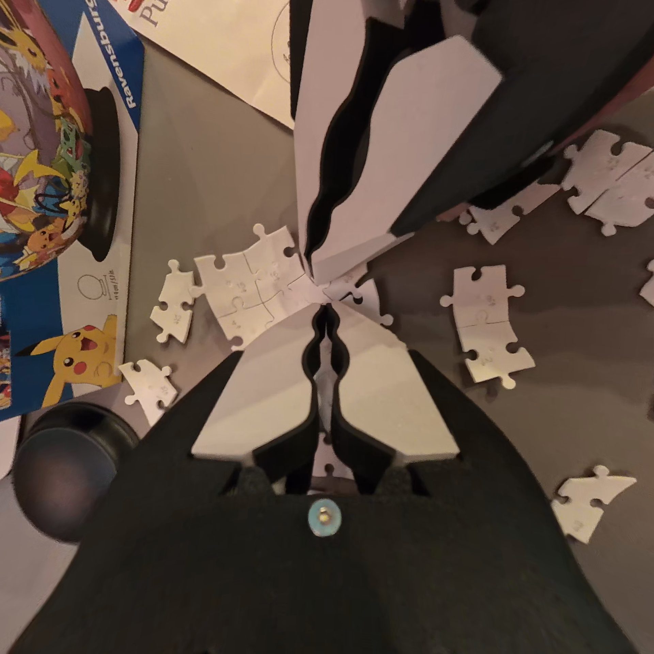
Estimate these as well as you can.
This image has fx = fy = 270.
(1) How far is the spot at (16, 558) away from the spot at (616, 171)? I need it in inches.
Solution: 16.3in.
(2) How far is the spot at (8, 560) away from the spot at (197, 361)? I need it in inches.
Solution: 7.8in.
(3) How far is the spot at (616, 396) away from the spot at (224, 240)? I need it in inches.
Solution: 8.5in.
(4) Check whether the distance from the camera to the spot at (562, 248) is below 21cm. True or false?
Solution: True.
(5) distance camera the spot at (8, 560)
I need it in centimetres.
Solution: 18.6cm.
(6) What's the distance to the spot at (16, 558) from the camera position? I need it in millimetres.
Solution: 185mm.
